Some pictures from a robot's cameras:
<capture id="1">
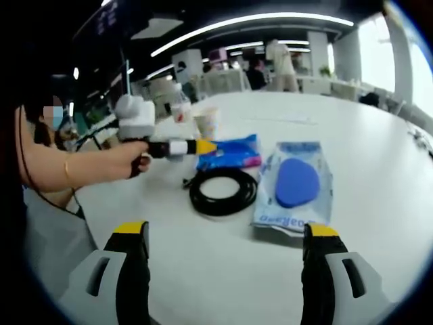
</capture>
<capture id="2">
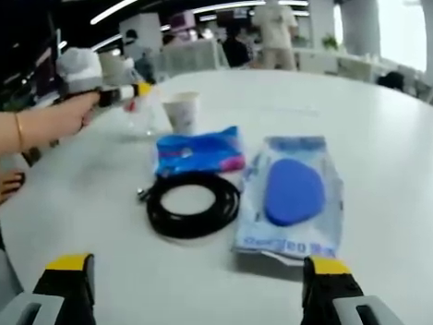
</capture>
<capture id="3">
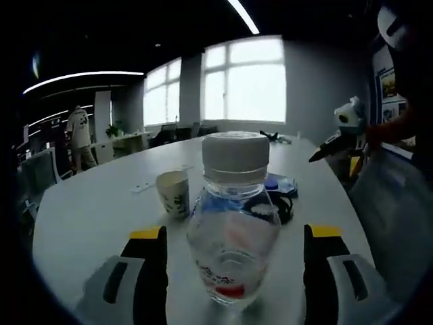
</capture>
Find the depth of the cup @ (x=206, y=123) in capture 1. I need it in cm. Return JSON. {"estimate_cm": 36.1}
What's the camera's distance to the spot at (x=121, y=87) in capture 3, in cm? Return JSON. {"estimate_cm": 373.0}
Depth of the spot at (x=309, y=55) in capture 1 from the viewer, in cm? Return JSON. {"estimate_cm": 329.9}
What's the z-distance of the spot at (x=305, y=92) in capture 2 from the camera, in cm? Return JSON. {"estimate_cm": 56.3}
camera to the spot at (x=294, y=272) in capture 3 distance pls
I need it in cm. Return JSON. {"estimate_cm": 14.4}
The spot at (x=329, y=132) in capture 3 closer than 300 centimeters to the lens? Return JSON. {"estimate": true}
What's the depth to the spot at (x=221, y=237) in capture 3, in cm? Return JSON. {"estimate_cm": 7.2}
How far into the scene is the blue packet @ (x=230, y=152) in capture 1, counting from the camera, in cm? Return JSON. {"estimate_cm": 30.3}
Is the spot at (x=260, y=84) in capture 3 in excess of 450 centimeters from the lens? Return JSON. {"estimate": false}
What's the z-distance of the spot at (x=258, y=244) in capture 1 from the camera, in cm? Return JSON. {"estimate_cm": 15.3}
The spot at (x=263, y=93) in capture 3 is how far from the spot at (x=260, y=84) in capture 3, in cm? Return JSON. {"estimate_cm": 17.5}
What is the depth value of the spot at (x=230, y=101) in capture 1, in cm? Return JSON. {"estimate_cm": 80.2}
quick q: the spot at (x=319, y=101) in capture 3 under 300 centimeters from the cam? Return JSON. {"estimate": true}
